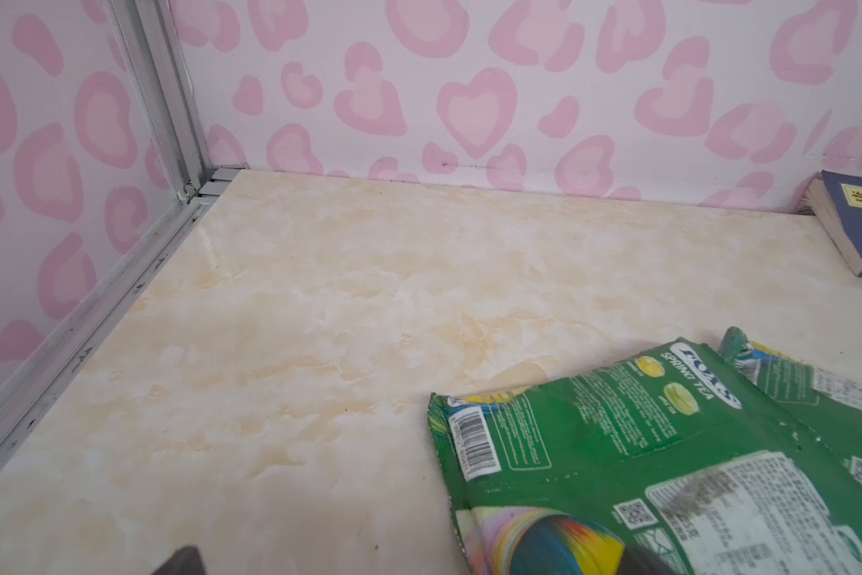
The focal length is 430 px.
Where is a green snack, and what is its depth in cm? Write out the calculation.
Location: (650, 454)
Endpoints: (470, 565), (851, 480)
Apparent size = sqrt((851 - 470)^2 + (565 - 480)^2) = 390 px
Real size ≈ 16.6 cm
Distance = focal length * real size / apparent size = 430 * 16.6 / 390 = 18.3 cm
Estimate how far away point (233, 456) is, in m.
0.220
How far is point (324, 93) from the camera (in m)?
0.414
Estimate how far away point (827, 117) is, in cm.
38.2
